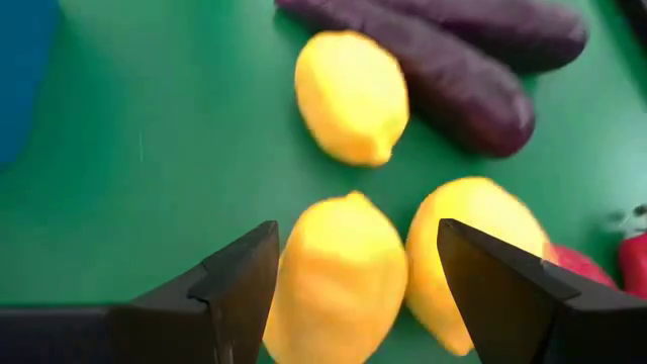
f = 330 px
What is the depth value of the lemon at (349, 79)?
Estimated at 145 millimetres.
Determine whether the lemon at (349, 79) is narrower than 80 millimetres.
Yes.
